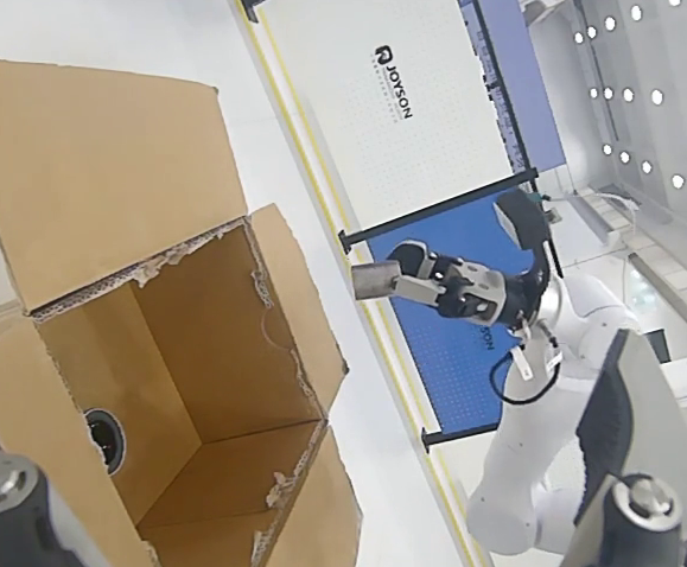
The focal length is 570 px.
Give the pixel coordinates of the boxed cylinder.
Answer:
(103, 431)

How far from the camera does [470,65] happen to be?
2.781 metres

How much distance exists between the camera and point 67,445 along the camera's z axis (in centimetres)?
26.0

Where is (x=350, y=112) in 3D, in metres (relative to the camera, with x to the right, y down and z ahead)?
(0.037, -0.883, 2.987)

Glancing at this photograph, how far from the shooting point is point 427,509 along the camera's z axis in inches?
136.68

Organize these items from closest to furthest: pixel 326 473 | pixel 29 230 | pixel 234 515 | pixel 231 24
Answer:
pixel 29 230
pixel 234 515
pixel 326 473
pixel 231 24

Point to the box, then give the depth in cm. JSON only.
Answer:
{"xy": [112, 177], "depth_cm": 33.9}

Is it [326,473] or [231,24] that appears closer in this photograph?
[326,473]

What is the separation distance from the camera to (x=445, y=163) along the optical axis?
2.951m

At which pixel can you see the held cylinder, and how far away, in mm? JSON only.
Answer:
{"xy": [374, 282], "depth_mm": 585}

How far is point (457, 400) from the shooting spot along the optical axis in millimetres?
3482

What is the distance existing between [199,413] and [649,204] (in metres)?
8.754

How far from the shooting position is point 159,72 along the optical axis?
2.023 m

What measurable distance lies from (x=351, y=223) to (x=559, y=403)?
8.507ft

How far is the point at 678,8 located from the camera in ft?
22.420

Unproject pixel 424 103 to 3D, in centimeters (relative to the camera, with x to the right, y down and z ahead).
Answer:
(40.2, -89.3, 288.0)

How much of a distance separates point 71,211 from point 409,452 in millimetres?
3427

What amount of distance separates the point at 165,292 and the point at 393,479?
2.756m

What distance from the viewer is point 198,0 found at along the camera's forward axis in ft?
8.177

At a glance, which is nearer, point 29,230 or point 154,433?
point 29,230
